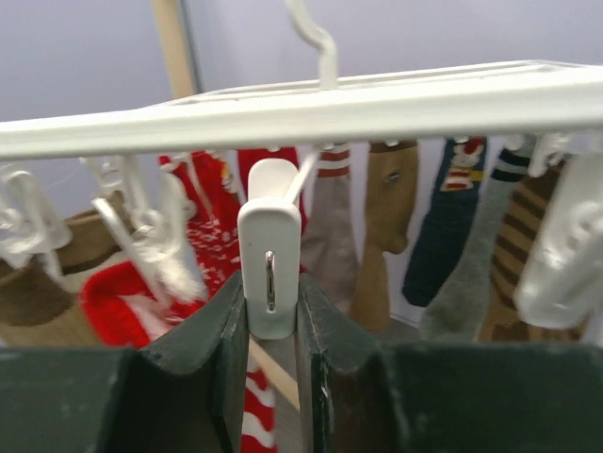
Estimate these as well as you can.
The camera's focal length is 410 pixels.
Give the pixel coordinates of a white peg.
[270, 235]

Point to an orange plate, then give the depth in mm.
There isn't an orange plate in this view.

